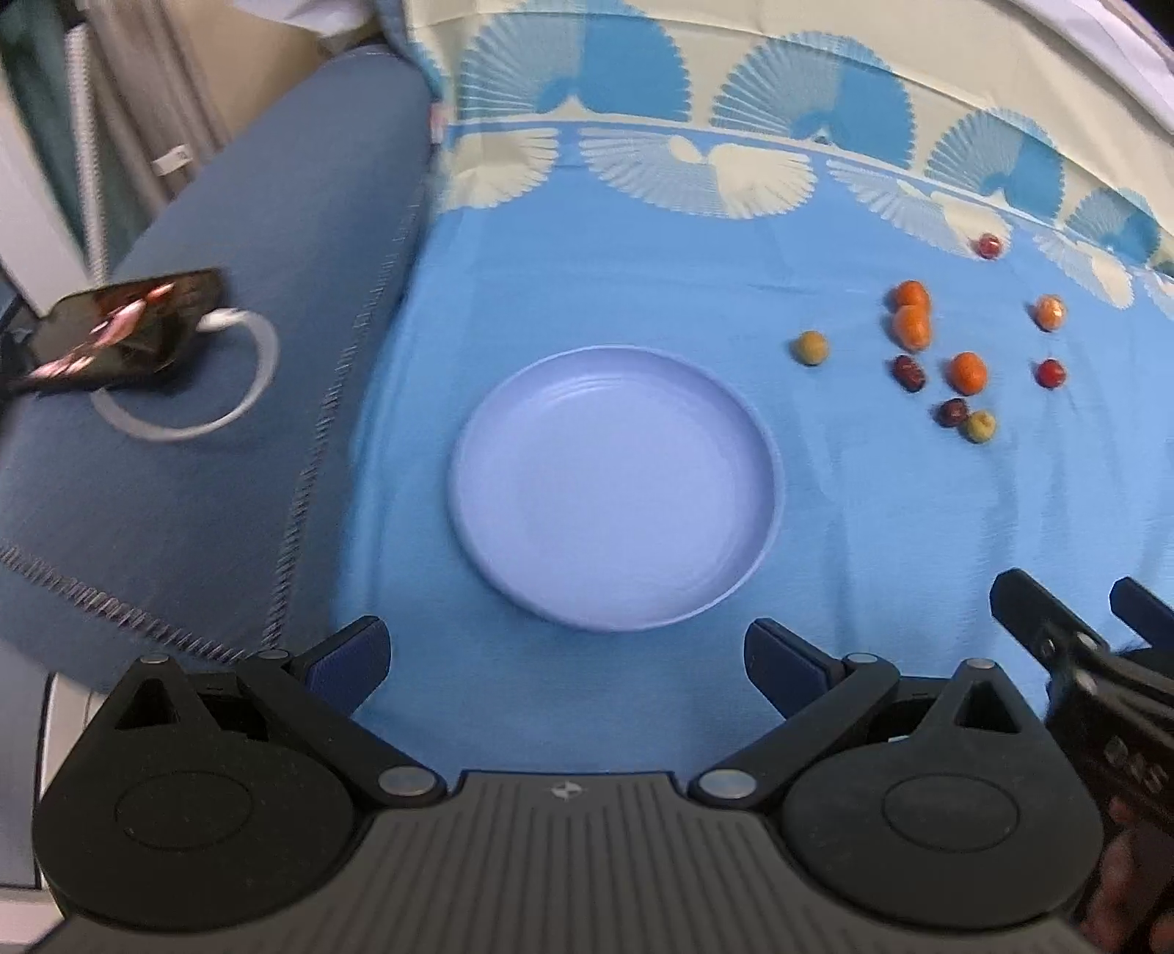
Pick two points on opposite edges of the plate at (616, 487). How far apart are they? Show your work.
True size ≈ 20.3 cm
Edges: (447, 489), (778, 489)
Size in the image = 778 - 447 = 331 px
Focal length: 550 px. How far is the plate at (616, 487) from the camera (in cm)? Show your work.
Distance = focal length × true size / size in the image = 550 × 20.3 / 331 = 33.7 cm
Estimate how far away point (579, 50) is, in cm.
45.7
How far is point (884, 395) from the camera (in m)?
0.395
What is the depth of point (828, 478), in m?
0.355
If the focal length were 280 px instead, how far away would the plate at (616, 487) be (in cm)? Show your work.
Distance = focal length × true size / size in the image = 280 × 20.3 / 331 = 17.2 cm
